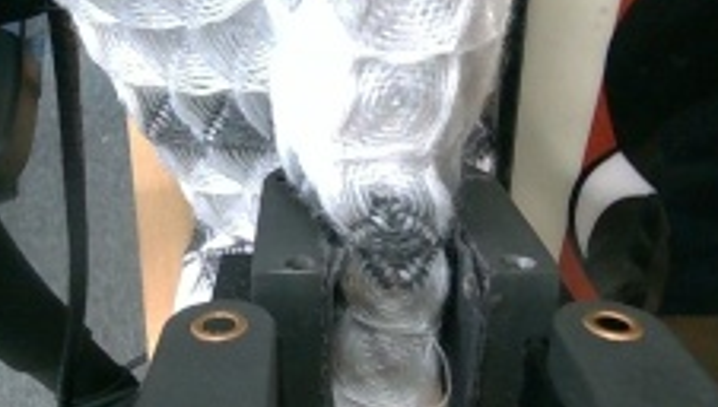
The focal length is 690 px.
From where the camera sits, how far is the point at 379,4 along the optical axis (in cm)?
6.9

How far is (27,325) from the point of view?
415 millimetres

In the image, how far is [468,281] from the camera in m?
0.083

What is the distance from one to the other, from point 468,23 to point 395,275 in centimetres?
3.1

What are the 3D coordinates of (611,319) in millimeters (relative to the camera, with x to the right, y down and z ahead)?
(26, 12, 73)

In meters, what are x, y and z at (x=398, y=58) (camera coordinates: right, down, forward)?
(0.004, -0.015, 0.072)

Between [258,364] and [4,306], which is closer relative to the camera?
[258,364]

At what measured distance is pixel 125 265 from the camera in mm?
1116

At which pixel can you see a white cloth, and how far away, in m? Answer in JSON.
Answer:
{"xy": [347, 39], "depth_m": 0.071}

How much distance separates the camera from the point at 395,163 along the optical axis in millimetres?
79

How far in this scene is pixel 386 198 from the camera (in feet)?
0.265

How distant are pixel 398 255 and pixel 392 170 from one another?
1.1cm

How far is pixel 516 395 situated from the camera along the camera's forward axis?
81 mm

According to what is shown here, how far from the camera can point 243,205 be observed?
104 mm

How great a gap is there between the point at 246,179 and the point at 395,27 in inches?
1.48

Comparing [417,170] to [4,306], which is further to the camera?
[4,306]

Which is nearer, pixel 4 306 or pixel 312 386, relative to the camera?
pixel 312 386

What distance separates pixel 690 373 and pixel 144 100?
0.071 meters
